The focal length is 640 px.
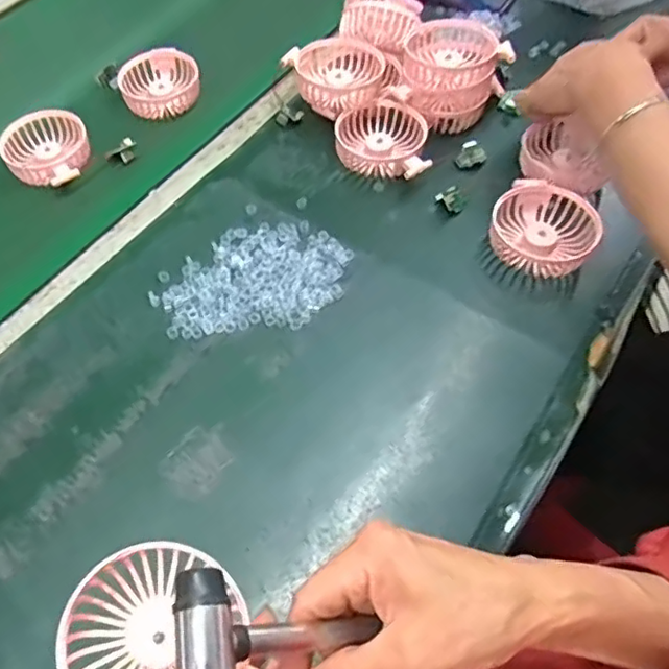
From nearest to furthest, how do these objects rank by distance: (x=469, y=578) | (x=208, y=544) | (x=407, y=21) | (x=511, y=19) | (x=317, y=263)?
(x=469, y=578)
(x=208, y=544)
(x=317, y=263)
(x=407, y=21)
(x=511, y=19)

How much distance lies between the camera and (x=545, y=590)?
0.971 feet

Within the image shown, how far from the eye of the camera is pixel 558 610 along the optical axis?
292mm

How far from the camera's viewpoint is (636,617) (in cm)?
30.5

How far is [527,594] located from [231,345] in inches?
12.37

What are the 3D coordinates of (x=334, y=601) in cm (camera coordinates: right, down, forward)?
(-0.1, 12.3, 29.4)

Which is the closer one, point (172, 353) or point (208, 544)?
point (208, 544)

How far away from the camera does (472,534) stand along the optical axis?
449 mm

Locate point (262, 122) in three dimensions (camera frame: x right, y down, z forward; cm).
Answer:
(-7.9, -22.6, 68.4)

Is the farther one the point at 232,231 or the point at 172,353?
the point at 232,231

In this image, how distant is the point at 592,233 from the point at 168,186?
39.8cm

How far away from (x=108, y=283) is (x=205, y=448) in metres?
0.190

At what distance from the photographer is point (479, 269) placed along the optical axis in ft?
1.907

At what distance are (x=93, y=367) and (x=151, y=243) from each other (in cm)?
14.1

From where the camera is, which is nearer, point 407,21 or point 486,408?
point 486,408

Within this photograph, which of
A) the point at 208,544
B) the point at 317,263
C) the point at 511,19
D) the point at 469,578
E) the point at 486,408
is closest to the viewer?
the point at 469,578

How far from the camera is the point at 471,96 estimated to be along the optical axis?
2.143ft

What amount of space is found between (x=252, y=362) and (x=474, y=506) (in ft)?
0.665

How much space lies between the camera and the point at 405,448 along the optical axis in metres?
0.487

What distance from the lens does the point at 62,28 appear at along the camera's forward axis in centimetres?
80.5

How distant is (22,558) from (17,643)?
5.5 centimetres

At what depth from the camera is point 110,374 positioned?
1.668 feet

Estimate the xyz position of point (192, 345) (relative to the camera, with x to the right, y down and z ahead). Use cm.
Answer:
(-12.0, 1.0, 52.9)
